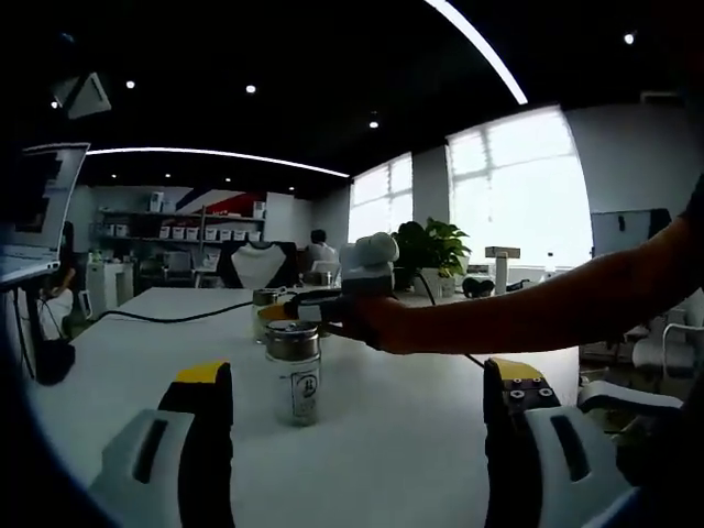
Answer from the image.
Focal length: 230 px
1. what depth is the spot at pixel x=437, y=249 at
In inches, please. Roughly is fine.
about 40 inches
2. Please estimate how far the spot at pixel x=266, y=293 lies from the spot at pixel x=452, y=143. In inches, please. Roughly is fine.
about 124 inches
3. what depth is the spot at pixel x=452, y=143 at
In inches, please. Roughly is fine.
about 104 inches
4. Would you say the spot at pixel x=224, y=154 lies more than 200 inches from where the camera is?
no
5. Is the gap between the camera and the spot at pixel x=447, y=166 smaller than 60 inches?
no
